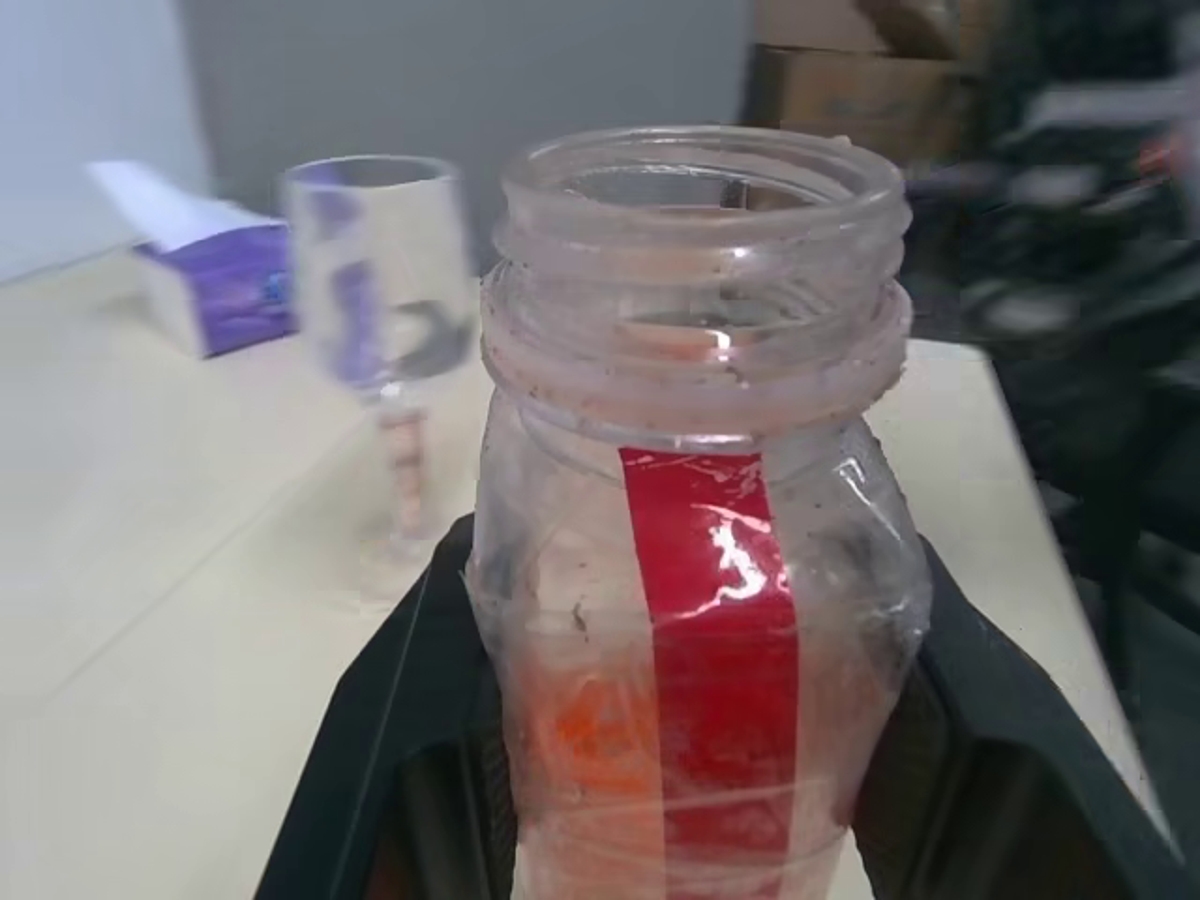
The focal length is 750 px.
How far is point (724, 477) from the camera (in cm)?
6.2
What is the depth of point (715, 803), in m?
0.066
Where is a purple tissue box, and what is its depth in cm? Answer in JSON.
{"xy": [218, 295], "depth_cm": 49.2}
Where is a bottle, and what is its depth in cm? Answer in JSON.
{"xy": [764, 570], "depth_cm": 5.9}
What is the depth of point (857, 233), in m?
0.060
